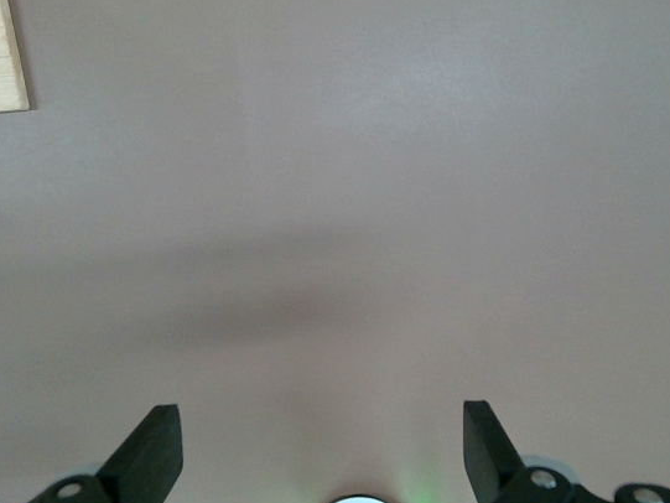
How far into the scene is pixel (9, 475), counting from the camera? 75.3 centimetres
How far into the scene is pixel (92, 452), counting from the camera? 73.9 centimetres
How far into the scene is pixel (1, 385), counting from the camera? 72.0 centimetres
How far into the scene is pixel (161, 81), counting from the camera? 61.1 centimetres
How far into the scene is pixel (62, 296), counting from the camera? 68.4 centimetres
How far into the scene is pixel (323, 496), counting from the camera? 73.7 centimetres
